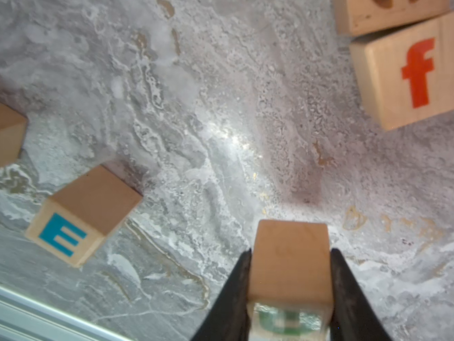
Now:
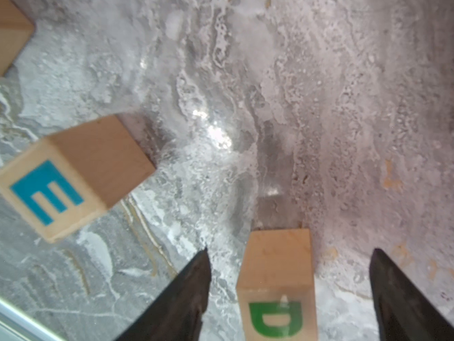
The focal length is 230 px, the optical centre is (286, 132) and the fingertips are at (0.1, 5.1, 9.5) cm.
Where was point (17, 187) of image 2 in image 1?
[43, 235]
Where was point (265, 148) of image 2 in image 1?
[216, 160]
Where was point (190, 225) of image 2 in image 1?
[182, 232]
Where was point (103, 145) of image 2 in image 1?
[94, 191]
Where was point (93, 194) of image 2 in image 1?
[92, 228]
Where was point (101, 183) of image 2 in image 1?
[96, 219]
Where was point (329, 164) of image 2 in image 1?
[269, 159]
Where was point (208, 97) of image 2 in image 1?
[160, 133]
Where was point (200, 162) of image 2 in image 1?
[172, 183]
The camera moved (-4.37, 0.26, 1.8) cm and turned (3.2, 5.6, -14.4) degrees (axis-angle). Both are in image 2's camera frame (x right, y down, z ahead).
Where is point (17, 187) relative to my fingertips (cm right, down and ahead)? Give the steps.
In image 1: (43, 235)
Lens distortion: small
Corrected for the turn = (43, 235) rotated by (-3.2, -5.6, 14.4) degrees = (-40, 188)
Disparity in x = -40 - 17 = -57 px
Pixels from centre = -40 - 286 = -326 px
Depth = (focal length * move right - pixels from centre * move ahead) / disparity = (230 * (-4.37) - (-326) * 1.8) / (-57) = (-1005.1 - (-586.8)) / (-57) = -418.3 / (-57) = 7.3 cm
Right of the camera = (x - centre x) * depth / focal length = (17 - 286) * 7.3 / 230 = -8.5 cm
Down from the camera = (y - centre y) * depth / focal length = (187 - 132) * 7.3 / 230 = 1.7 cm
From the fingertips = (right, down, depth) - fingertips = (-8.5, 1.7, 7.3) - (0.1, 5.1, 9.5) = (-8.6, -3.4, -2.2) cm
Would the fingertips close on that exact spot? no
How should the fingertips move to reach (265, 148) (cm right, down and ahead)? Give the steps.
In image 1: (216, 160)
Lens distortion: small
Corrected for the turn = (216, 160) rotated by (-3.2, -5.6, 14.4) degrees = (184, 152)
Disparity in x = 184 - 265 = -81 px
Pixels from centre = 184 - 286 = -102 px
Depth = (focal length * move right - pixels from centre * move ahead) / disparity = (230 * (-4.37) - (-102) * 1.8) / (-81) = (-1005.1 - (-183.6)) / (-81) = -821.5 / (-81) = 10.1 cm
Right of the camera = (x - centre x) * depth / focal length = (265 - 286) * 10.1 / 230 = -0.9 cm
Down from the camera = (y - centre y) * depth / focal length = (148 - 132) * 10.1 / 230 = 0.7 cm
From the fingertips = (right, down, depth) - fingertips = (-0.9, 0.7, 10.1) - (0.1, 5.1, 9.5) = (-1.0, -4.4, 0.6) cm
Would the fingertips close on that exact spot? no
